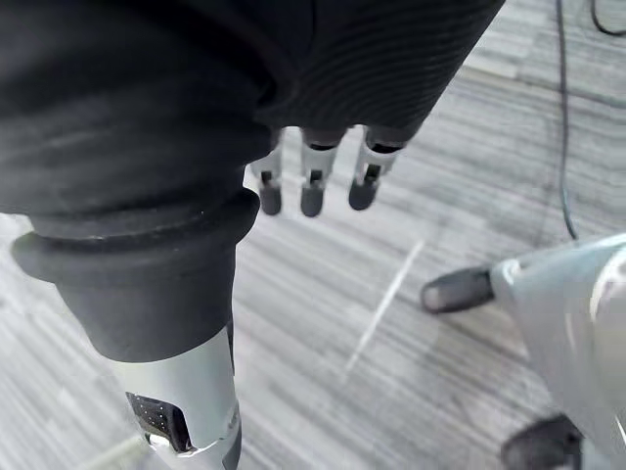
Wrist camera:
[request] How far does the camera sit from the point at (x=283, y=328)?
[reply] Roughly 69.3 cm
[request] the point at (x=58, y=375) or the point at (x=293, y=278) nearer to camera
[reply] The point at (x=293, y=278)
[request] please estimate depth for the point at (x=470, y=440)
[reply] Roughly 54.8 cm
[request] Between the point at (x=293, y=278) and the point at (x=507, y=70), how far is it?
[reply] Roughly 59.6 cm
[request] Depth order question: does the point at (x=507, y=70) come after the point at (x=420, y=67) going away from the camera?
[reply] Yes
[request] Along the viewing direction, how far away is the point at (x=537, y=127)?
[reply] Roughly 53.6 cm
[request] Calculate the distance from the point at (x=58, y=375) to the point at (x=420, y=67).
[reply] Roughly 117.2 cm
